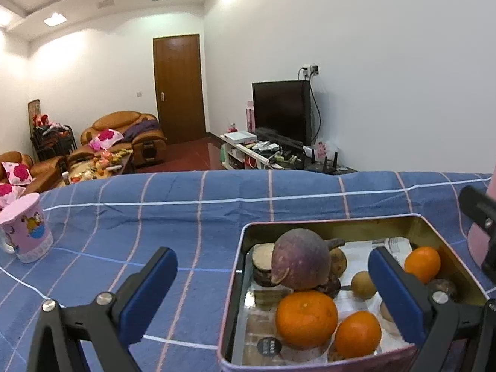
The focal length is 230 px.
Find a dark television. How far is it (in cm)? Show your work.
Location: (281, 105)
Edges: (281, 81), (283, 143)
Size in pixels = √((283 − 281)² + (143 − 81)²) = 62 px
True size ≈ 47.2 cm
Depth = focal length × true size / size in pixels = 230 × 47.2 / 62 = 175.1 cm
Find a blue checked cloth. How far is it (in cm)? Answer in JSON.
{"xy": [108, 225], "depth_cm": 27.1}
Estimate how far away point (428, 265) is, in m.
0.17
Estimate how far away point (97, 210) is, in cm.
28.1
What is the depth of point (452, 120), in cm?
75.1
